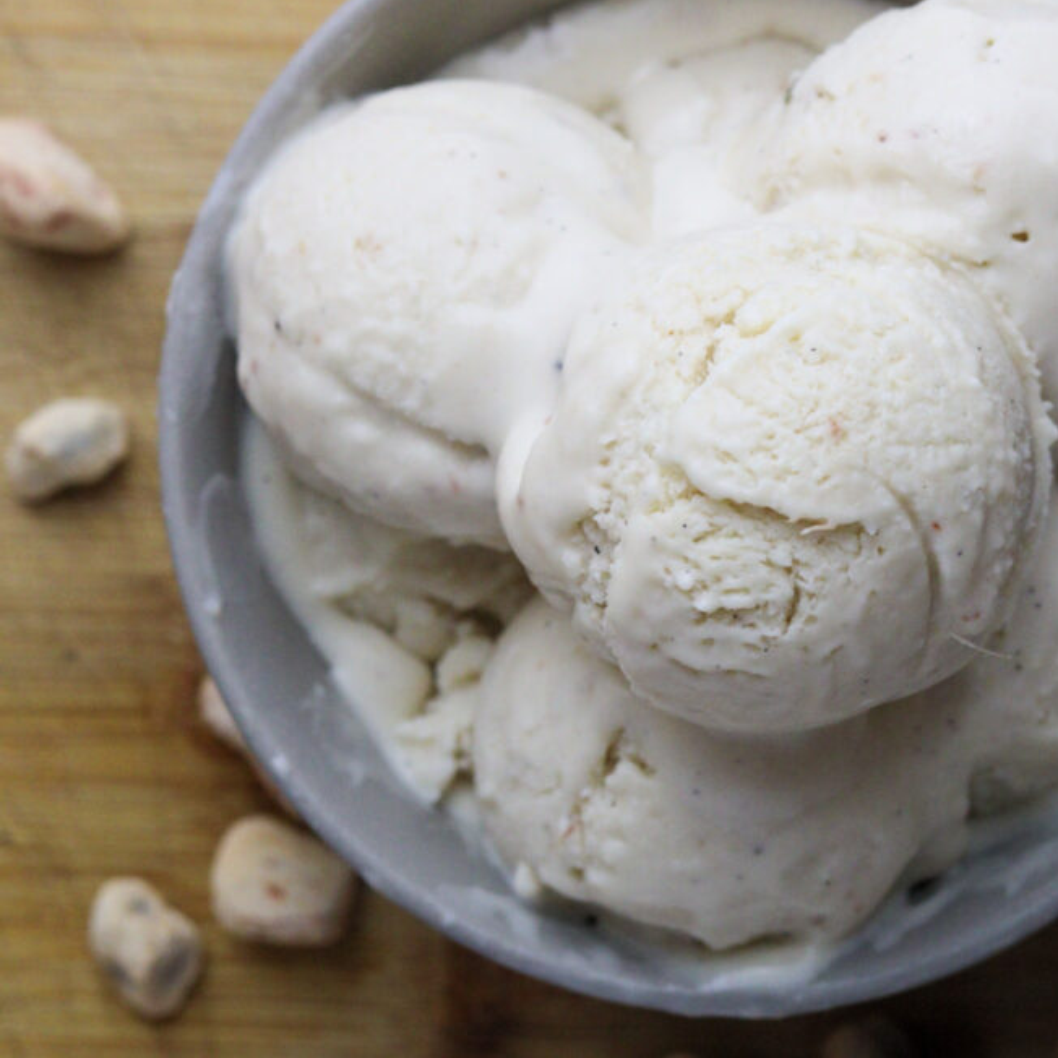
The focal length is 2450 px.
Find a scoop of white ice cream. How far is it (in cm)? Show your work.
Pixel: (786, 476)
Opposite edges: (533, 572), (1036, 377)
Size in pixels = sqrt((1036 - 533)**2 + (572 - 377)**2) = 539 px
Real size ~ 5.2 cm
Depth = focal length * real size / size in pixels = 2450 * 5.2 / 539 = 23.6 cm
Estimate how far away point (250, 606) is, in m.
0.277
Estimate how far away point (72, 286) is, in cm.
30.8
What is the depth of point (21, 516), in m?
0.309
